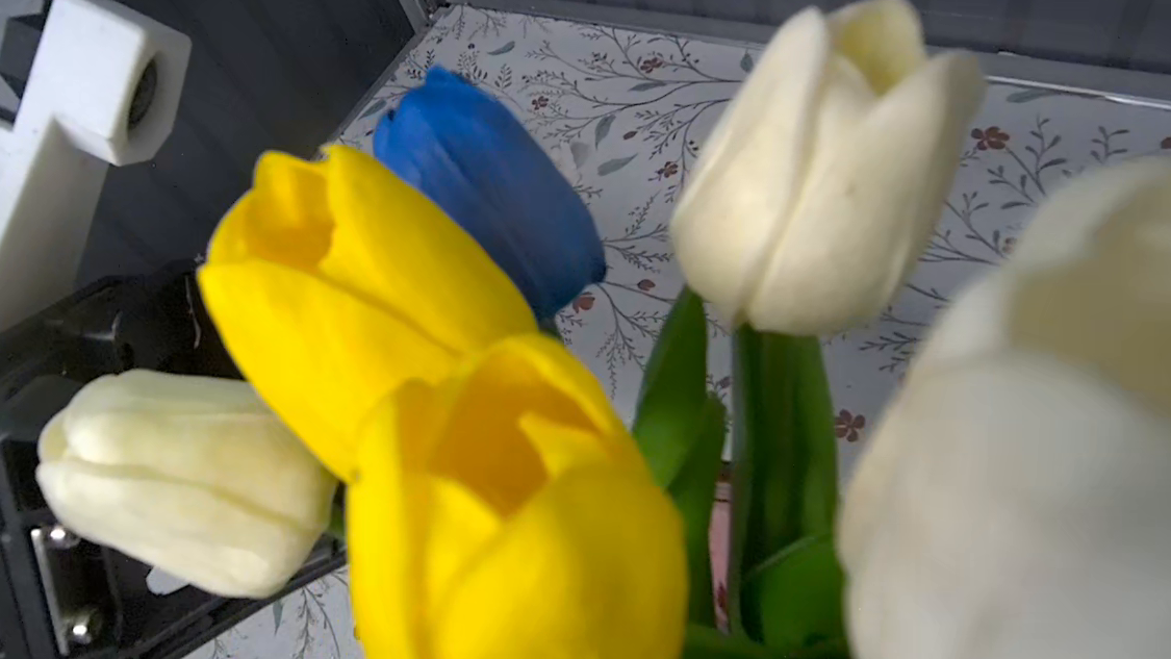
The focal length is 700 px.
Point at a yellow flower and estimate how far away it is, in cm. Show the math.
Location: (352, 289)
Edges: (240, 370), (439, 210)
Apparent size = sqrt((439 - 240)^2 + (370 - 210)^2) = 255 px
Physical size ≈ 3.1 cm
Depth = focal length * physical size / apparent size = 700 * 3.1 / 255 = 8.5 cm
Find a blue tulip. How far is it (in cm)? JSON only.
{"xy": [456, 147], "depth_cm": 10.7}
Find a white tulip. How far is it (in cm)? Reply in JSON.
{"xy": [831, 155], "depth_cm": 8.8}
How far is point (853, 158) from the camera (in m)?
0.09
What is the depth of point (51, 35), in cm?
14.7
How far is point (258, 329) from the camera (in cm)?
8.4
